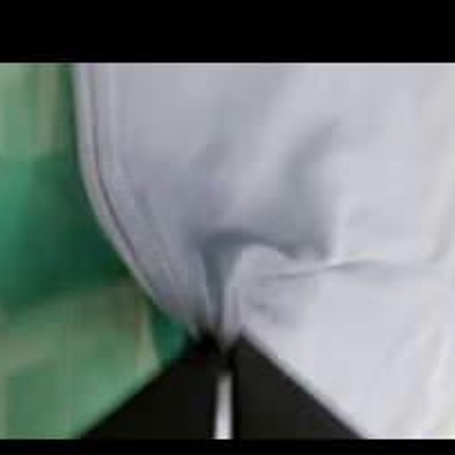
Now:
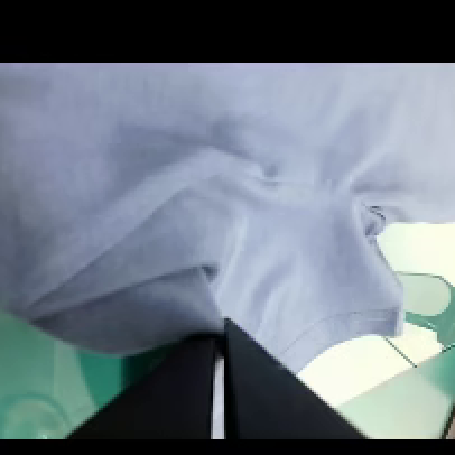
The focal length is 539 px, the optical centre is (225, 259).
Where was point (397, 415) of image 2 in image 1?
out of view
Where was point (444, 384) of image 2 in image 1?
out of view
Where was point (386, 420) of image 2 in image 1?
out of view
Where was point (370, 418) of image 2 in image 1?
out of view
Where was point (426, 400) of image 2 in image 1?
out of view
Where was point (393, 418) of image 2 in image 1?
out of view
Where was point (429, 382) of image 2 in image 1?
out of view
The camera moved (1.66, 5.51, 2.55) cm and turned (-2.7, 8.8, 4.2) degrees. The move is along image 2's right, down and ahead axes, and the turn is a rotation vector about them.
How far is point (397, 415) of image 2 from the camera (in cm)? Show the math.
In image 1: out of view, so can't triangulate
Estimated depth: about 48.4 cm
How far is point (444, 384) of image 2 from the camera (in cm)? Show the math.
In image 1: out of view, so can't triangulate
Estimated depth: about 52.7 cm
